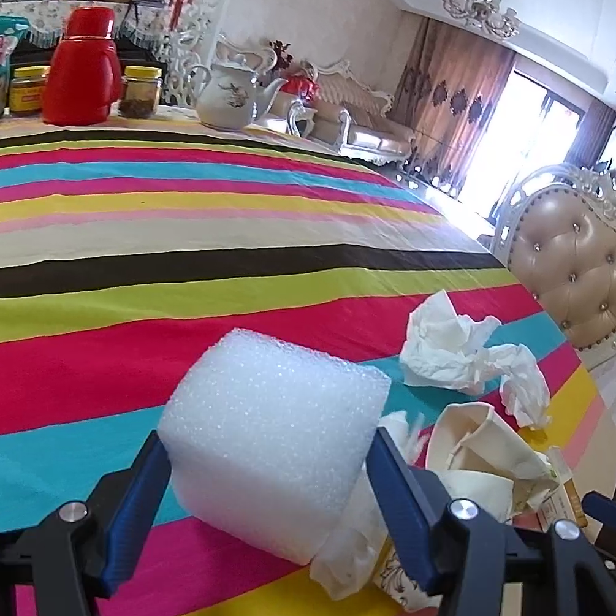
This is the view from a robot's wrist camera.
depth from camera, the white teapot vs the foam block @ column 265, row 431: farther
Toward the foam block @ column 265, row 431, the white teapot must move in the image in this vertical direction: down.
